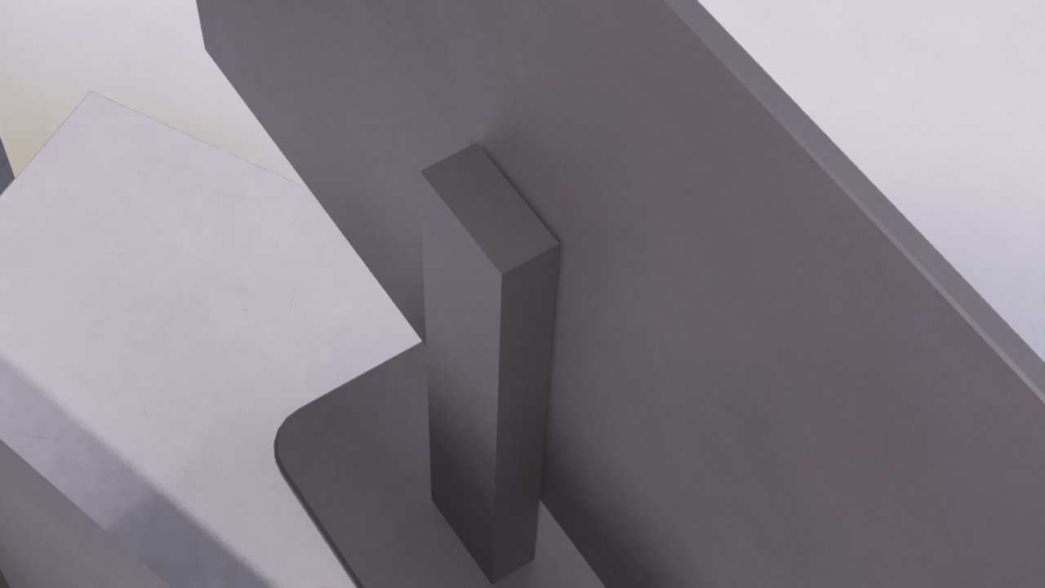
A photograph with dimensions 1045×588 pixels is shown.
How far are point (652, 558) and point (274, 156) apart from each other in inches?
44.27

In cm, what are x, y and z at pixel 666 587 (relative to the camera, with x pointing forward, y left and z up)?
(71.2, -5.9, -12.0)

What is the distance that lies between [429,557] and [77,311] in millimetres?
243

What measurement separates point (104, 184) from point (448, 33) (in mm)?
413

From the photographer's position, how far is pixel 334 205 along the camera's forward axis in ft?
2.866

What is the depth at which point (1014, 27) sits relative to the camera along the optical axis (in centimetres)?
188.8

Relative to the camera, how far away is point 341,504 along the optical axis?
0.870 meters

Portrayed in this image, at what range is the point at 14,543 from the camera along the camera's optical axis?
717mm

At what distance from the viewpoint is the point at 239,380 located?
36.18 inches

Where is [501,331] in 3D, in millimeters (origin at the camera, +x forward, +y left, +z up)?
(656, 8, -14)

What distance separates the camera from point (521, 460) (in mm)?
757

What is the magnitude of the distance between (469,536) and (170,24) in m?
1.146

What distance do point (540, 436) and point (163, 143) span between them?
1.193ft

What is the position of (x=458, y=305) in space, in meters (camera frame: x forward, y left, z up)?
(0.684, 0.025, -0.005)

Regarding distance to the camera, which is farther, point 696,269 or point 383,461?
point 383,461

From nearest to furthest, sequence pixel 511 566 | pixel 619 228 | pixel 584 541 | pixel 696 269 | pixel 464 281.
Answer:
1. pixel 696 269
2. pixel 619 228
3. pixel 464 281
4. pixel 584 541
5. pixel 511 566

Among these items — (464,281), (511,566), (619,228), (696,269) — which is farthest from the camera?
(511,566)

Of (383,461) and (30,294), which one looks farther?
(30,294)

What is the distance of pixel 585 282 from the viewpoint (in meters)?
0.631

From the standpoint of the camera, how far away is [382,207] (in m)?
0.804

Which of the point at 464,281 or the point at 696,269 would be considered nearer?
the point at 696,269

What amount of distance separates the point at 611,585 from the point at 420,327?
0.160 m

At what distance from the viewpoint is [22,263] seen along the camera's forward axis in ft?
3.136
